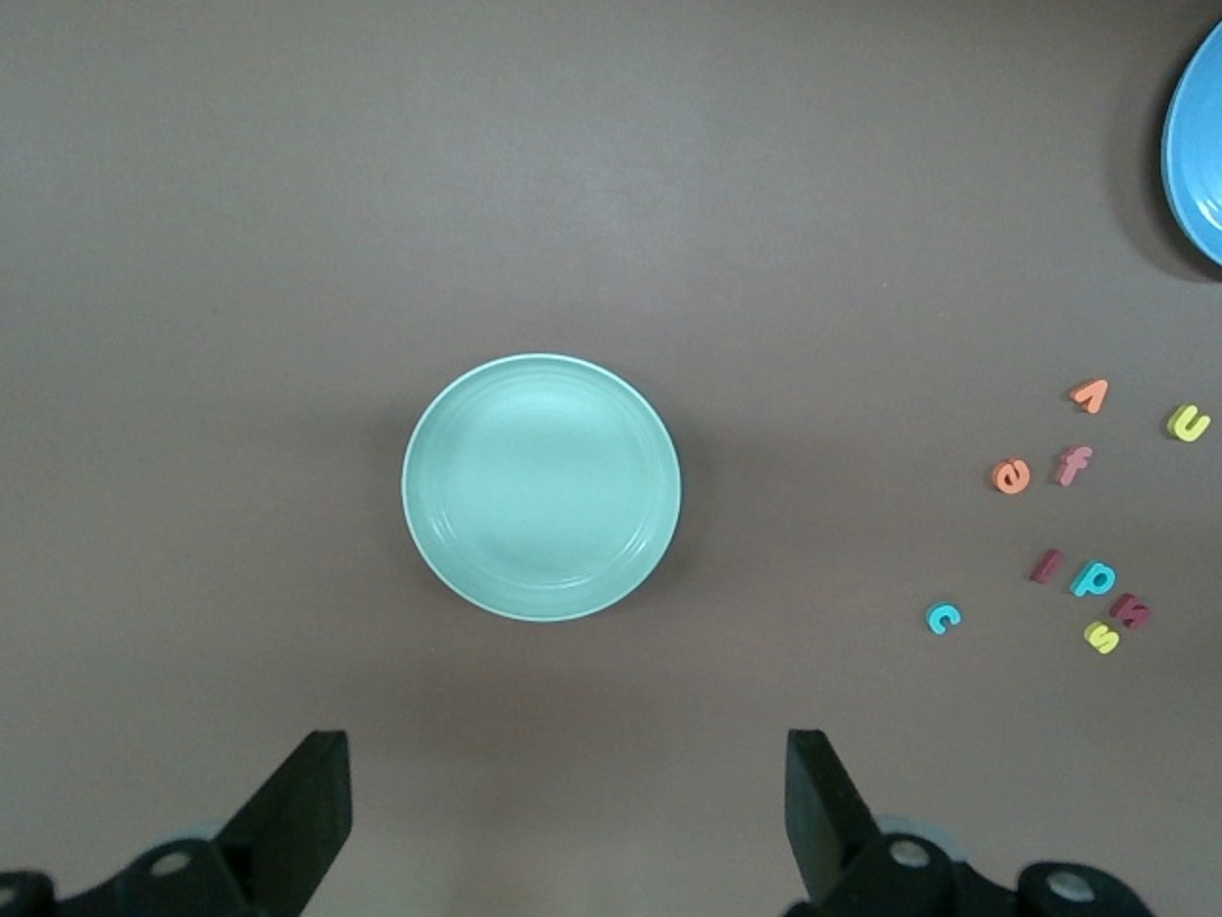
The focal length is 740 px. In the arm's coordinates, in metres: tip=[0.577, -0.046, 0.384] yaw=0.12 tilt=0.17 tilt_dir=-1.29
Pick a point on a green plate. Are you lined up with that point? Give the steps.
Green plate: at (541, 467)
Going straight down, the gripper lands at: (586, 416)
Offset right in the picture ≈ -0.035 m
Offset up in the picture ≈ -0.036 m
Picture right, in the arm's axes = (cos(yaw), sin(yaw)) = (cos(0.12), sin(0.12)) = (0.993, 0.120)
Picture up, in the arm's axes = (-sin(yaw), cos(yaw)) = (-0.120, 0.993)
Move = offset right × picture right + offset up × picture up = -0.035 × (0.993, 0.120) + (-0.036) × (-0.120, 0.993) = (-0.030, -0.040) m
Goal = tip + move = (0.577, -0.046) + (-0.030, -0.040) = (0.547, -0.086) m
Distance to move = √((-0.030)² + (-0.040)²) = 0.050 m
Lined up (within 0.02 m)? 0.050 ≥ 0.02, so no
